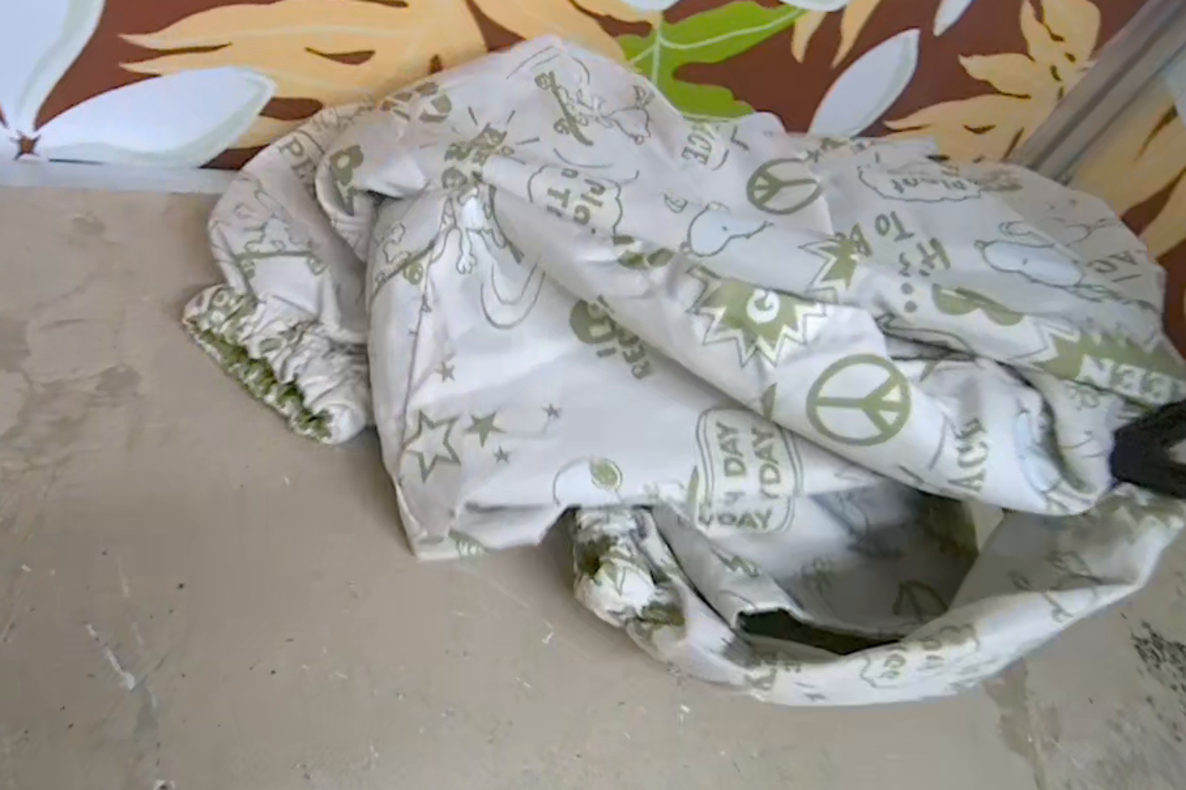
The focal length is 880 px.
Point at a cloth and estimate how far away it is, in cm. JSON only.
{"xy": [745, 341], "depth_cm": 30.1}
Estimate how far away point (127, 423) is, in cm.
33.4
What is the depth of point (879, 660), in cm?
32.7
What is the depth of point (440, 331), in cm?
33.9
